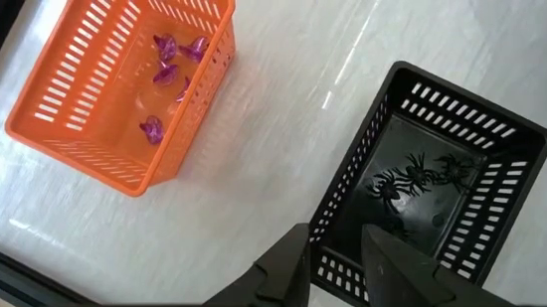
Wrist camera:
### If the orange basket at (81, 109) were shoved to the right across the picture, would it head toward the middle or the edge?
The middle.

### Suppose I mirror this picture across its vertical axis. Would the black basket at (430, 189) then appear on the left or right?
Left.

